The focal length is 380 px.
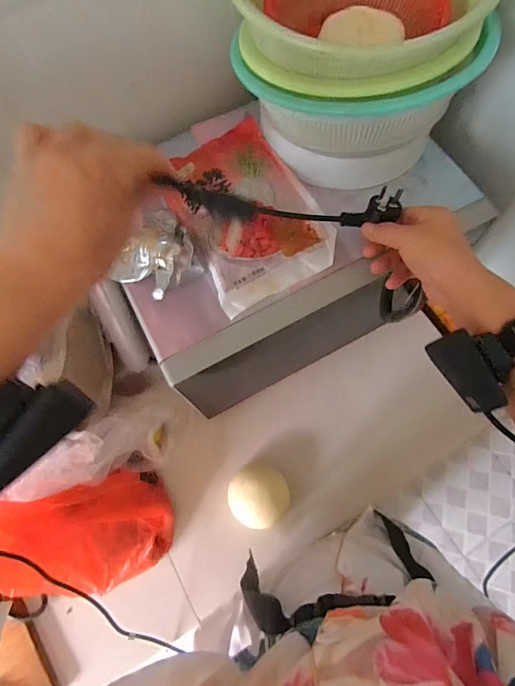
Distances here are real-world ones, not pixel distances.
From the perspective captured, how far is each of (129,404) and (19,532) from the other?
216mm

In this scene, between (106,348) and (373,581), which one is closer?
(373,581)

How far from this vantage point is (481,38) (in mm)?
377

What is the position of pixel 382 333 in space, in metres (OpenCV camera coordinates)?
(0.218, -0.017, 0.670)

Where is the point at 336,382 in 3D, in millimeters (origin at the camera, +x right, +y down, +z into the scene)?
(141, 71, 684)

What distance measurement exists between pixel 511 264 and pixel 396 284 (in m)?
0.252

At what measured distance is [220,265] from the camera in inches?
17.00

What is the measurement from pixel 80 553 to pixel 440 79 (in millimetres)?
704

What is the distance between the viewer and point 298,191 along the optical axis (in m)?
0.461

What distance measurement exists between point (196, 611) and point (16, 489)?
30.8cm

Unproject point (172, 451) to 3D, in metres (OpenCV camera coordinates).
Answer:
(-0.136, 0.174, 0.614)

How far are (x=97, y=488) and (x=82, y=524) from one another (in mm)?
49

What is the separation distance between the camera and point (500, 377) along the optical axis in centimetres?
30.6

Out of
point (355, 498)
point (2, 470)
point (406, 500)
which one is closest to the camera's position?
point (2, 470)

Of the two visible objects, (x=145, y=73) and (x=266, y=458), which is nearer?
(x=145, y=73)

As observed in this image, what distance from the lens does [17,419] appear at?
0.688ft

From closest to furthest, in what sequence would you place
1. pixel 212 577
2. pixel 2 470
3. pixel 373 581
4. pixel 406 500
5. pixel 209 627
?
pixel 2 470
pixel 373 581
pixel 209 627
pixel 212 577
pixel 406 500

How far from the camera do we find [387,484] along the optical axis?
2.140ft

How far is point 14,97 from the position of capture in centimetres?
42.9

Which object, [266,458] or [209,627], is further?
[266,458]

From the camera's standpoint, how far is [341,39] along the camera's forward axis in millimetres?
359

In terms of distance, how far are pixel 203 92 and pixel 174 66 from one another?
47 millimetres

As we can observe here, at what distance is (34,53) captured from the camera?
0.415 metres
